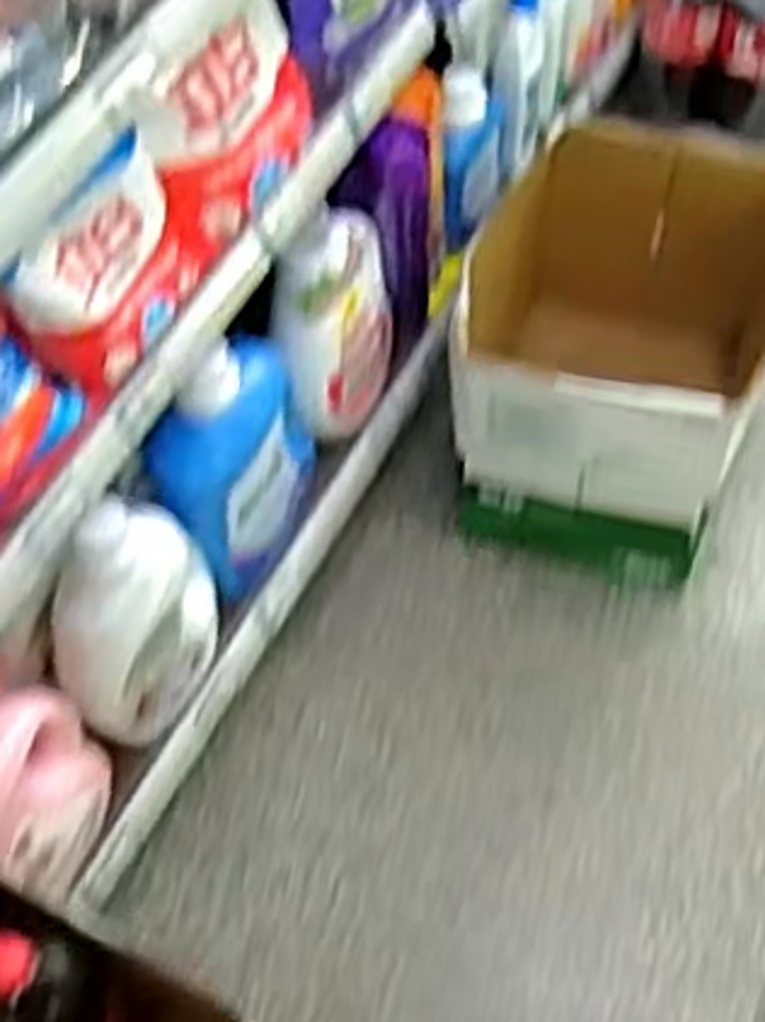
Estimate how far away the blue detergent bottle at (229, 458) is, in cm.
133.3
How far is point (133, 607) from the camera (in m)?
1.196
